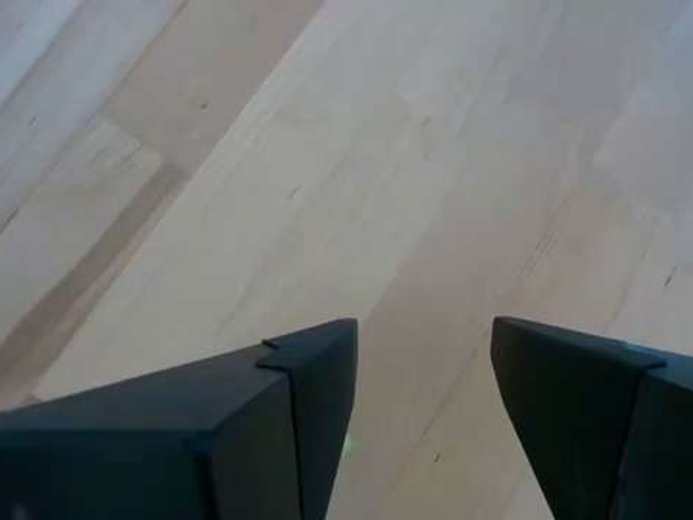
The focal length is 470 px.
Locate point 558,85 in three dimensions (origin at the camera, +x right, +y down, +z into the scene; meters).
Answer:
(0.100, -0.083, 0.215)

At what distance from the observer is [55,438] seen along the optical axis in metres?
0.039

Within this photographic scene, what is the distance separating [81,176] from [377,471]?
173 mm

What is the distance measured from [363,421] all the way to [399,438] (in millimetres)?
17

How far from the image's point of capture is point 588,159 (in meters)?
0.213

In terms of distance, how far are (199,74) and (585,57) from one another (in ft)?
0.588

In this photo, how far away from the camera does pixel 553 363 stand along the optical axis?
0.260 ft

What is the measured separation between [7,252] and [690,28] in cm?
32.9

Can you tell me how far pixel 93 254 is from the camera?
19.6 cm

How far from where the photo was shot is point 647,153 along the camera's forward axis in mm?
215

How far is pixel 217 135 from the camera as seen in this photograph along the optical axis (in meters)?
0.204

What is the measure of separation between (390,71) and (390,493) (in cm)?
18.4

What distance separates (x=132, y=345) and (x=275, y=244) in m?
0.070

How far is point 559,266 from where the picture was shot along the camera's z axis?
20.7 cm

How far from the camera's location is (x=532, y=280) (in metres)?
0.205

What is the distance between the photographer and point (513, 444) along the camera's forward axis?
0.649 feet

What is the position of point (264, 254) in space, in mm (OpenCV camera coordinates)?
(-34, -2, 200)

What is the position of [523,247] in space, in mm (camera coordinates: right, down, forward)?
(80, -6, 207)
